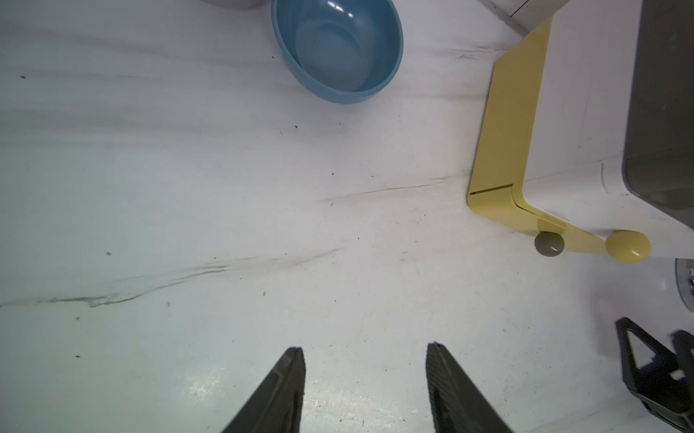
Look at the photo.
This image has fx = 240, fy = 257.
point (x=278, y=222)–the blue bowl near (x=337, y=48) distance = 17.0 cm.
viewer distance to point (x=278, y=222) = 22.5 cm.
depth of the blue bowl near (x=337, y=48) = 23.9 cm.
